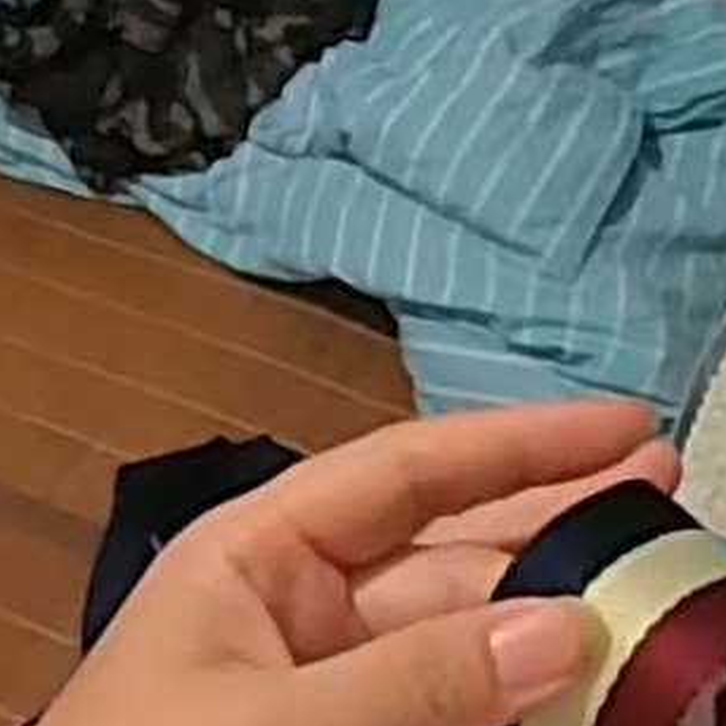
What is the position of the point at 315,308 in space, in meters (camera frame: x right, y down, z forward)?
(-0.039, -0.045, 1.378)

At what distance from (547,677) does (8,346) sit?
3.579 feet

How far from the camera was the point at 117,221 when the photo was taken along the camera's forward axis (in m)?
1.46

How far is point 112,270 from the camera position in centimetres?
140.7

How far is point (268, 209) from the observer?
1377mm

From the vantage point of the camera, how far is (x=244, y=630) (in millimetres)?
289

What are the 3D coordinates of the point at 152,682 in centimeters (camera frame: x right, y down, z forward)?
(-3.5, 5.3, 28.2)

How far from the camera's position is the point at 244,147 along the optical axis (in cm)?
141.5

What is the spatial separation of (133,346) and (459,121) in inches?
12.32

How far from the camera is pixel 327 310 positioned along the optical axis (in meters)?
1.38

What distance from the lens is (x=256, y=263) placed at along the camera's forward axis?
1.38 meters

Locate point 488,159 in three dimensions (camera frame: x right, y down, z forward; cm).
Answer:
(9.6, -15.5, 126.5)

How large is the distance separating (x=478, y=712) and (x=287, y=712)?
0.03 metres

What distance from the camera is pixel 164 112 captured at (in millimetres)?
1439

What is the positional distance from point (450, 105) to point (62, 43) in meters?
0.37

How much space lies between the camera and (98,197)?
1477 mm

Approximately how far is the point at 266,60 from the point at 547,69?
0.26m

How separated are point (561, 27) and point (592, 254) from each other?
20.4 centimetres
